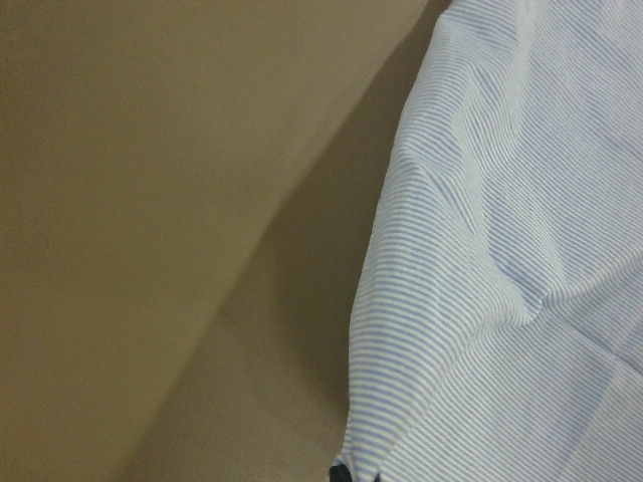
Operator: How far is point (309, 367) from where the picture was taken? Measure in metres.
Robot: 0.242 metres
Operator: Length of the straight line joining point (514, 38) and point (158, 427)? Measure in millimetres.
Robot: 272 millimetres
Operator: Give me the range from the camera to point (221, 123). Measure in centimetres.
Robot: 23.1 centimetres
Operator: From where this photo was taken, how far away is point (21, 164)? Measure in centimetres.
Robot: 21.0 centimetres
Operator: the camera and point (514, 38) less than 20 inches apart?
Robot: Yes
